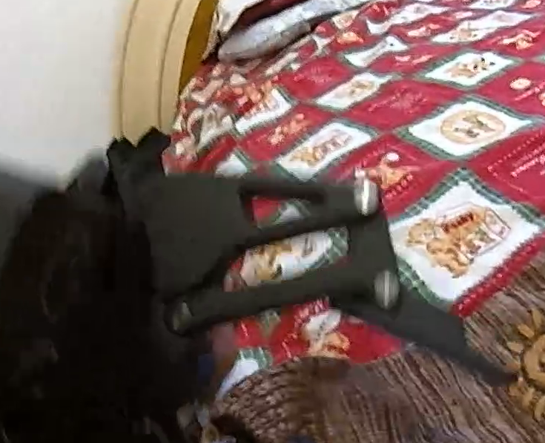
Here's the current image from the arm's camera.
Which of the spot at (250, 197) or the spot at (468, 228) is the shorter distance from the camera?
(1) the spot at (468, 228) (2) the spot at (250, 197)
=> (2) the spot at (250, 197)
Report the depth difference of the spot at (351, 33) with respect to the spot at (453, 179).
(1) 4.2 cm (2) 9.0 cm (3) 40.2 cm (4) 19.0 cm
=> (3) 40.2 cm
The spot at (453, 179) and the spot at (351, 33): distance?
(1) 29.8 cm (2) 48.7 cm
=> (2) 48.7 cm
Between the spot at (342, 132) and the spot at (492, 308), which is further from where the shot was taken?
(1) the spot at (342, 132) (2) the spot at (492, 308)
=> (1) the spot at (342, 132)
